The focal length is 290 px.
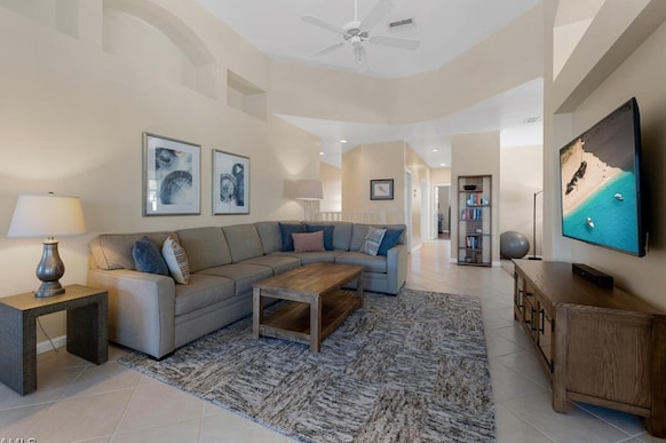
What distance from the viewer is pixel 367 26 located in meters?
2.38

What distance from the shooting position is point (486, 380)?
1.95 m

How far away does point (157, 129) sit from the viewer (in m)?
2.99

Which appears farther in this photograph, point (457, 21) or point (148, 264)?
point (457, 21)

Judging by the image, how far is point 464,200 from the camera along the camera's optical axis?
20.6 feet

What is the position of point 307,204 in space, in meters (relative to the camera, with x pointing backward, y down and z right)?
(-5.98, -0.36, -0.54)

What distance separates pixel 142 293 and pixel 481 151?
6.19 meters

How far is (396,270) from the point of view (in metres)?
3.66

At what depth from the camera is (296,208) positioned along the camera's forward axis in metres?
5.64

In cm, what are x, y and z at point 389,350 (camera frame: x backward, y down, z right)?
(-232, 100, 43)

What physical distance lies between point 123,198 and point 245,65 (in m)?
2.56

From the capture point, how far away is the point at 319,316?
7.47ft

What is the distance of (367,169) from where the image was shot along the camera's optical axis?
6.84m

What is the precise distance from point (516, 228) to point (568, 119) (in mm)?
4725

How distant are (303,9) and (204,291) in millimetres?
3272

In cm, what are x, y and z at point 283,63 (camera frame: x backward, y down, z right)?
(-472, -259, -82)

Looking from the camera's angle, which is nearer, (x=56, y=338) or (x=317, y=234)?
(x=56, y=338)

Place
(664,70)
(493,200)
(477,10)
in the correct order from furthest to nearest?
(493,200)
(477,10)
(664,70)

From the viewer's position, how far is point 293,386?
184cm

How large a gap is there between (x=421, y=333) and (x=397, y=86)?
4377mm

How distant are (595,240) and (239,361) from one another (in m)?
2.62

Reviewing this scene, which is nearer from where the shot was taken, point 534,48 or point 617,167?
point 617,167

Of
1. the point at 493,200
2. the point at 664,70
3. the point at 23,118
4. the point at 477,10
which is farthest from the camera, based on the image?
the point at 493,200
